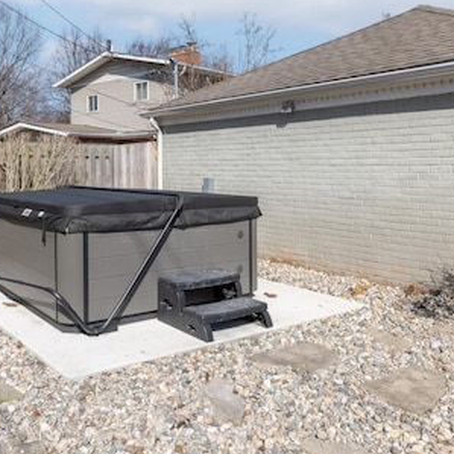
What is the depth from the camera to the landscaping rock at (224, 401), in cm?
307.0
